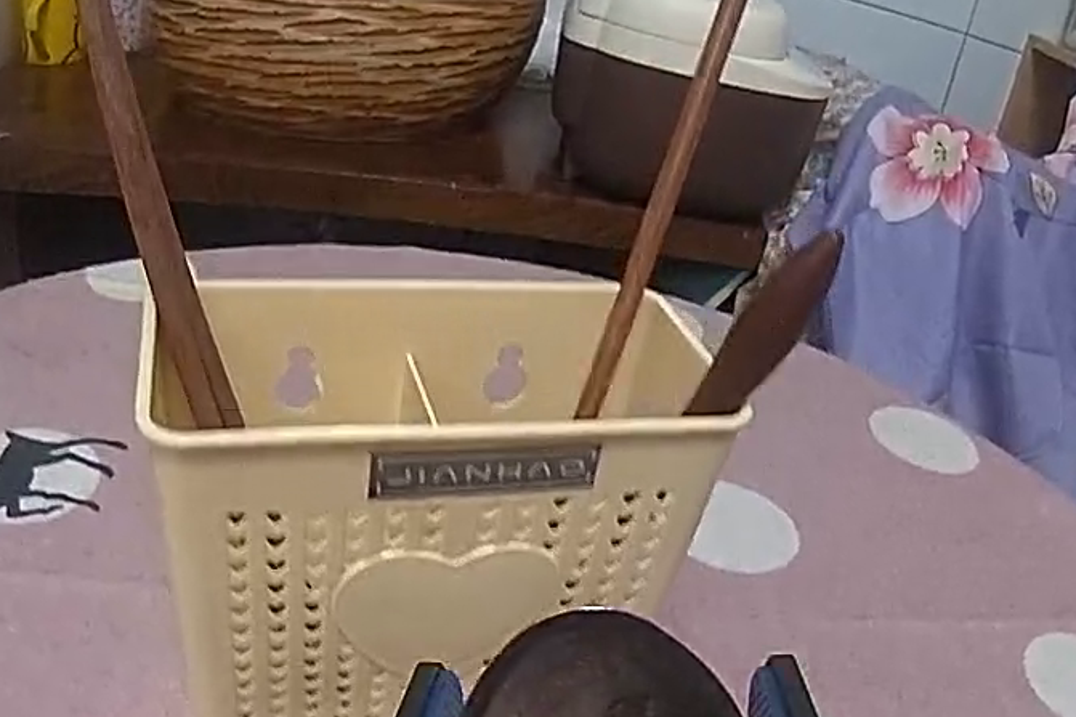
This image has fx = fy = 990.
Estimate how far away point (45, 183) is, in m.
0.711
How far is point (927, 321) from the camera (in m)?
0.834
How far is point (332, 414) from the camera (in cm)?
27.0
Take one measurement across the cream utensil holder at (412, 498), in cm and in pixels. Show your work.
Actual size ≈ 13.3 cm
Edge pixels: (170, 569), (716, 476)
Apparent size = sqrt((716 - 170)^2 + (569 - 476)^2) = 554 px
